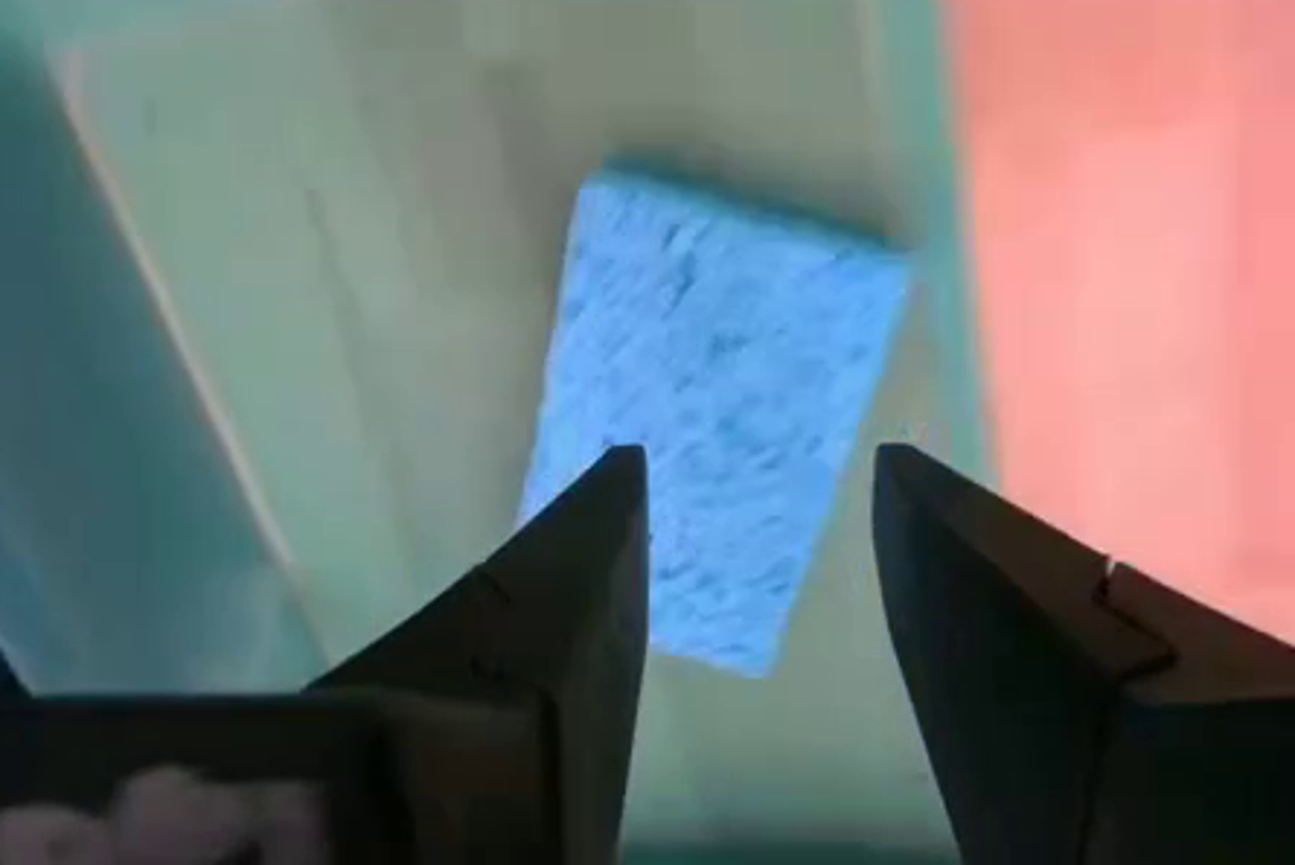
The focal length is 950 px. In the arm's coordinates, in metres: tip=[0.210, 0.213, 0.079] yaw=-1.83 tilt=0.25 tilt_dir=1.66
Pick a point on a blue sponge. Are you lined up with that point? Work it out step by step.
Blue sponge: pixel (720, 412)
Spot straight below the gripper: (844, 271)
Error right in the picture ≈ -0.022 m
Error up in the picture ≈ -0.029 m
Picture right, in the arm's axes = (cos(yaw), sin(yaw)) = (cos(-1.83), sin(-1.83)) = (-0.256, -0.967)
Picture up, in the arm's axes = (-sin(yaw), cos(yaw)) = (0.967, -0.256)
Move = error right * picture right + error up * picture up = -0.022 * (-0.256, -0.967) + (-0.029) * (0.967, -0.256) = (-0.022, 0.029) m
New position = tip + move = (0.210, 0.213) + (-0.022, 0.029) = (0.188, 0.242) m
Length of the move = sqrt((-0.022)^2 + 0.029^2) = 0.036 m
Lined up (within 0.02 m)? 0.036 >= 0.02, so no
